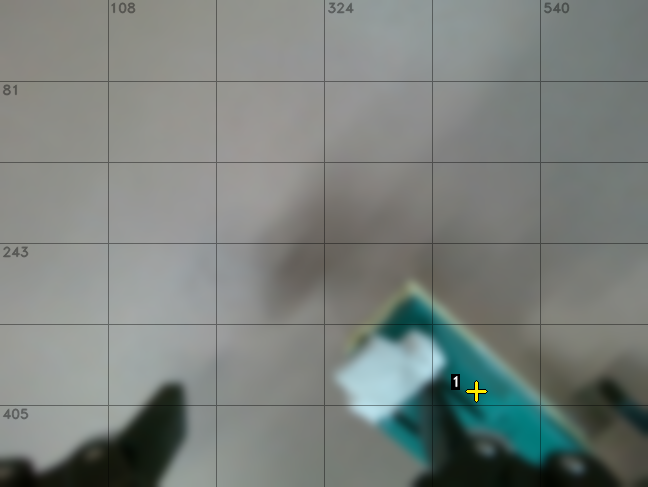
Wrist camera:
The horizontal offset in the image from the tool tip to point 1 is 6.5 centimeters right.
